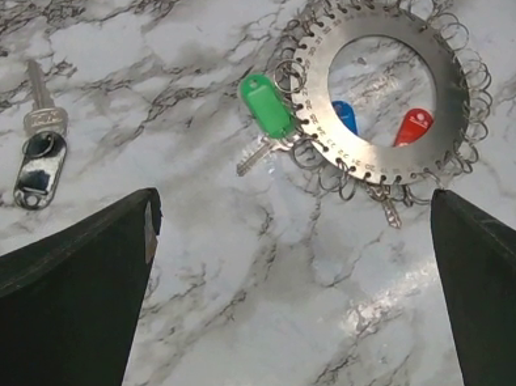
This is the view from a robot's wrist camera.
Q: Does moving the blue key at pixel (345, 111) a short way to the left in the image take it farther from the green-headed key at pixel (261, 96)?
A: no
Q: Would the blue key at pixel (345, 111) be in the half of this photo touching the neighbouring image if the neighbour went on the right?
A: yes
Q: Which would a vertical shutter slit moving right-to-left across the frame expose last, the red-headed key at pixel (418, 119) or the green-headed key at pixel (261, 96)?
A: the green-headed key
